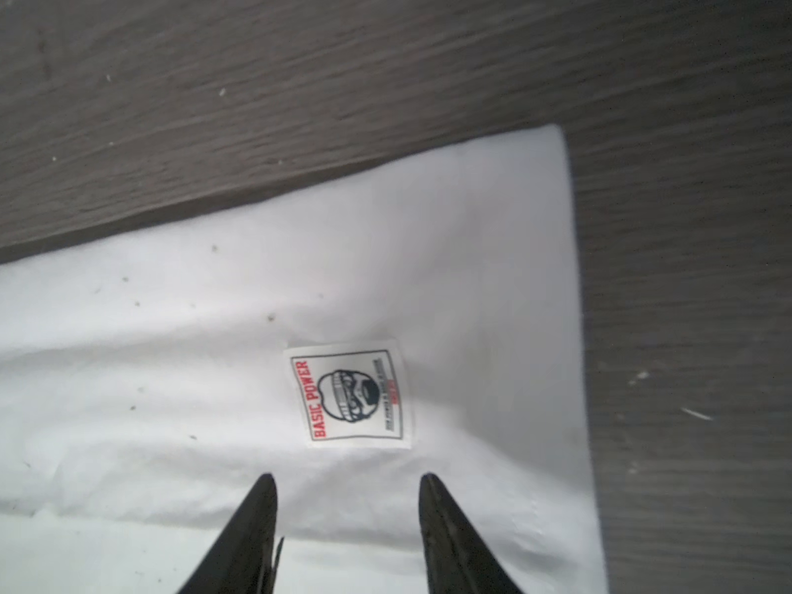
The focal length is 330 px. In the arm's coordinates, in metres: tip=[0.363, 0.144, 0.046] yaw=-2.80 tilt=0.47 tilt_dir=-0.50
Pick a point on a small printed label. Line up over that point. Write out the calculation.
Small printed label: pixel (352, 396)
Where the gripper would land: (378, 431)
Gap right in the picture ≈ -0.010 m
Gap up in the picture ≈ 0.012 m
Picture right, in the arm's axes = (cos(yaw), sin(yaw)) = (cos(-2.80), sin(-2.80)) = (-0.942, -0.335)
Picture up, in the arm's axes = (-sin(yaw), cos(yaw)) = (0.335, -0.942)
Move = gap right * picture right + gap up * picture up = -0.010 * (-0.942, -0.335) + 0.012 * (0.335, -0.942) = (0.013, -0.008) m
Target = tip + move = (0.363, 0.144) + (0.013, -0.008) = (0.376, 0.136) m
Distance to move = sqrt(0.013^2 + (-0.008)^2) = 0.015 m
Already lined up (within 0.02 m)? 0.015 < 0.02, so yes
